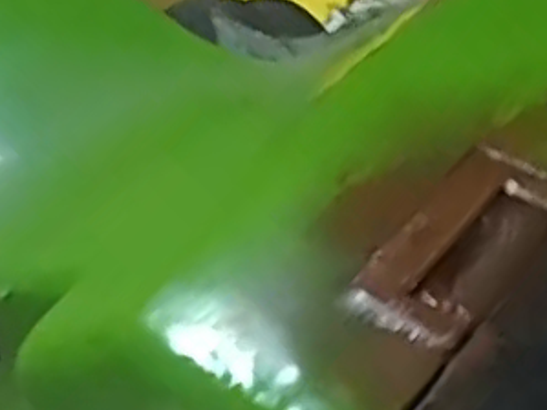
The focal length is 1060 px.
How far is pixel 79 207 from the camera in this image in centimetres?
13.3

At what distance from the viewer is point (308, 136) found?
135 millimetres

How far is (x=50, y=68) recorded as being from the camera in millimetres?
146

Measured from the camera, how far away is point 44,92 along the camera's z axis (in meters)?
0.144

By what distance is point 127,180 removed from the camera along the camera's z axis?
5.35 inches

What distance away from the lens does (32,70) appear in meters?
0.145

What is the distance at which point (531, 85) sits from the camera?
126mm

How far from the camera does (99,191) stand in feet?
0.442
